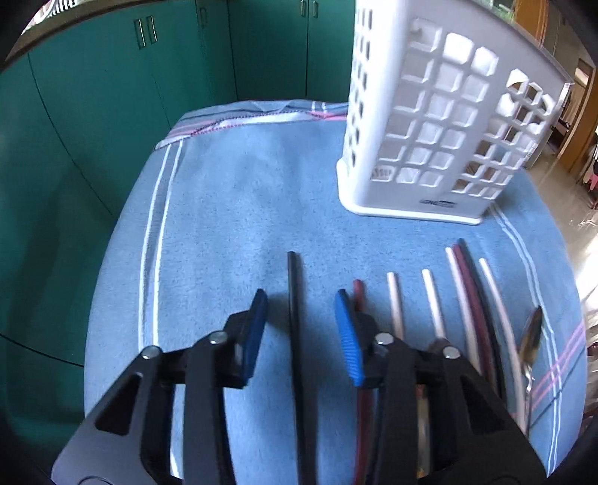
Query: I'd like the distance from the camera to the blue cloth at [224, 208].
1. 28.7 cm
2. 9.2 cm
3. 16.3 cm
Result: 3
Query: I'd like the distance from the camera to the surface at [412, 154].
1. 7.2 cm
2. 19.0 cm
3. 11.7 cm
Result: 3
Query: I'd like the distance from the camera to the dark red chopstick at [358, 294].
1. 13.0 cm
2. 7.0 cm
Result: 1
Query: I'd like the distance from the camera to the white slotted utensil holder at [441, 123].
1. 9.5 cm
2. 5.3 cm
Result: 1
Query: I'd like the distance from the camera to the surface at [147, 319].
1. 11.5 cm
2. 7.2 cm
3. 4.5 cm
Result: 1
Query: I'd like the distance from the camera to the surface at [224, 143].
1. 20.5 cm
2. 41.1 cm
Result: 1
